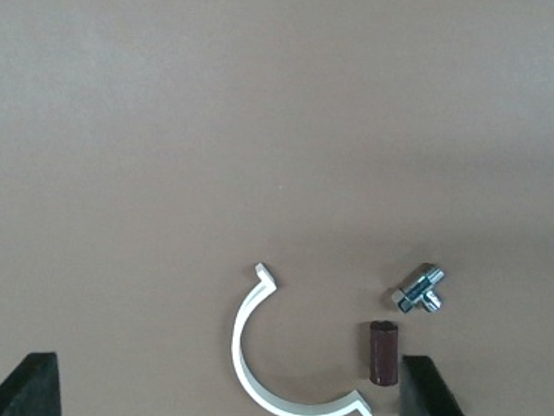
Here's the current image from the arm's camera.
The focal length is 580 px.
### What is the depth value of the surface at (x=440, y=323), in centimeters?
Roughly 63.6 centimeters from the viewpoint.

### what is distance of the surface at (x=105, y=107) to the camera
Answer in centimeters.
About 59.0 centimeters.

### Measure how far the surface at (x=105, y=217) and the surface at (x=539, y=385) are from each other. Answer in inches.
Best guess: 19.8 inches.

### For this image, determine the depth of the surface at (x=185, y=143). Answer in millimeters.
It's 598 millimeters away.

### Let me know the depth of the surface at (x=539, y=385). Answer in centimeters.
I'd estimate 65.1 centimeters.

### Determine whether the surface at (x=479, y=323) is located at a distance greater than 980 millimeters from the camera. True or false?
False

